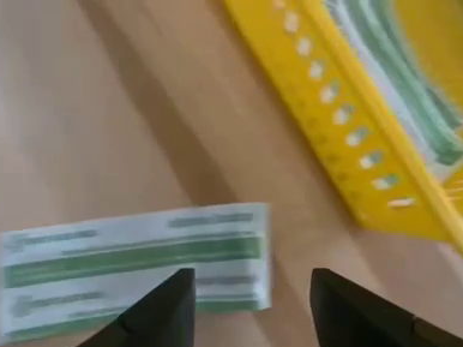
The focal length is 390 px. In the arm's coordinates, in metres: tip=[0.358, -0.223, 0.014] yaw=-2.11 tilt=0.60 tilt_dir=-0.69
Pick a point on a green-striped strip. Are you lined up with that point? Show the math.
Green-striped strip: pixel (227, 250)
Going straight down, the gripper lands at: (247, 287)
Offset right in the image: about -0.006 m
Offset up in the image: about 0.013 m
Image right, in the arm's axes = (cos(yaw), sin(yaw)) = (cos(-2.11), sin(-2.11)) = (-0.513, -0.858)
Image up, in the arm's axes = (-sin(yaw), cos(yaw)) = (0.858, -0.513)
Move = offset right * image right + offset up * image up = -0.006 * (-0.513, -0.858) + 0.013 * (0.858, -0.513) = (0.014, -0.002) m
Target = tip + move = (0.358, -0.223) + (0.014, -0.002) = (0.372, -0.225) m
Length of the move = sqrt(0.014^2 + (-0.002)^2) = 0.014 m
Lined up (within 0.02 m)? 0.014 < 0.02, so yes
